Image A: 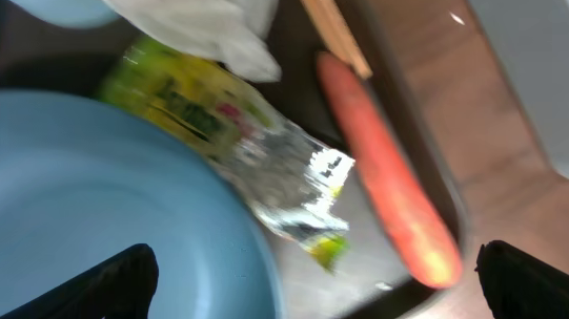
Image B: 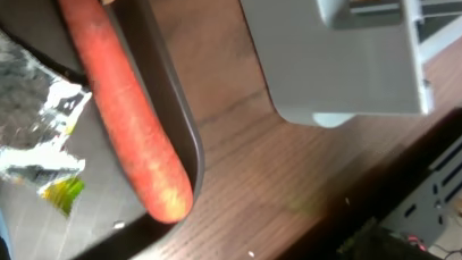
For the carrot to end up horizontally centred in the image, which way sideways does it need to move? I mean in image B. Right.
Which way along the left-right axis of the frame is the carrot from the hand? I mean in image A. Right.
